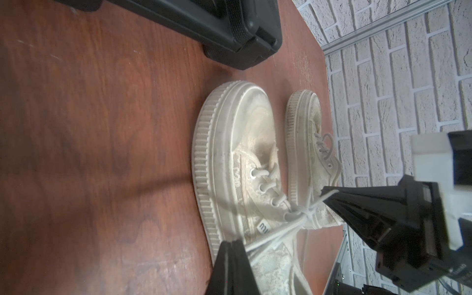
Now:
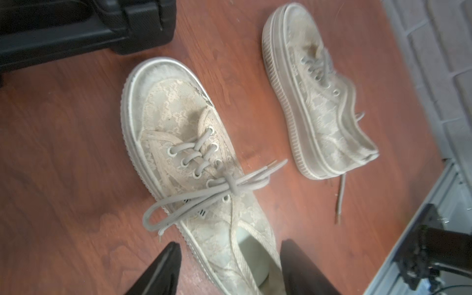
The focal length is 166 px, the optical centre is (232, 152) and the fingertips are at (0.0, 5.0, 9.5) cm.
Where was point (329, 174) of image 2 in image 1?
[314, 227]
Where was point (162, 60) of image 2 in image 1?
[261, 88]
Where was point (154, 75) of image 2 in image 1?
[258, 99]
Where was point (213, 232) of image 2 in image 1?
[278, 265]
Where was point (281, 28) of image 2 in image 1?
[307, 105]
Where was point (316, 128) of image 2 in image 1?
[315, 187]
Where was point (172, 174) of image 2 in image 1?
[252, 196]
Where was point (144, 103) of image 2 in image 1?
[248, 120]
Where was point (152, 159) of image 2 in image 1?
[239, 175]
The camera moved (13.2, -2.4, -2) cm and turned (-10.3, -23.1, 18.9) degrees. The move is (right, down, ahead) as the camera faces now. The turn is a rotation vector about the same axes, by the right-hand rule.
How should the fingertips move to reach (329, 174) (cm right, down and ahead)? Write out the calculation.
Match in image 1: (314, 227)
Lens distortion: small
Corrected for the turn = (314, 227) rotated by (10.3, 23.1, -18.9) degrees = (440, 163)
Shift in x = 440 − 329 = 111 px
Pixels from centre = 440 − 232 = 208 px
Depth = (focal length × move right − pixels from centre × move ahead) / shift = (166 × 13.2 − 208 × (-2)) / 111 = (2191.2 − (-416)) / 111 = 2607.2 / 111 = 23.5 cm
Right of the camera = (x − centre x) × depth / focal length = (329 − 232) × 23.5 / 166 = 13.7 cm
Down from the camera = (y − centre y) × depth / focal length = (174 − 152) × 23.5 / 166 = 3.1 cm
From the fingertips = (right, down, depth) − fingertips = (13.7, 3.1, 23.5) − (0.0, 5.0, 9.5) = (13.7, -1.9, 14.0) cm
Between the fingers? no
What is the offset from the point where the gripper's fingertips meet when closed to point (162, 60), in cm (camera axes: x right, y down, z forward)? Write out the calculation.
Match in image 1: (261, 88)
Lens distortion: small
Corrected for the turn = (261, 88) rotated by (10.3, 23.1, -18.9) degrees = (310, 17)
Shift in x = 310 − 162 = 148 px
Pixels from centre = 310 − 232 = 78 px
Depth = (focal length × move right − pixels from centre × move ahead) / shift = (166 × 13.2 − 78 × (-2)) / 148 = (2191.2 − (-156)) / 148 = 2347.2 / 148 = 15.9 cm
Right of the camera ≈ -6.8 cm
Down from the camera ≈ -8.3 cm
From the fingertips = (right, down, depth) − fingertips = (-6.8, -8.3, 15.9) − (0.0, 5.0, 9.5) = (-6.8, -13.3, 6.4) cm
Between the fingers? no
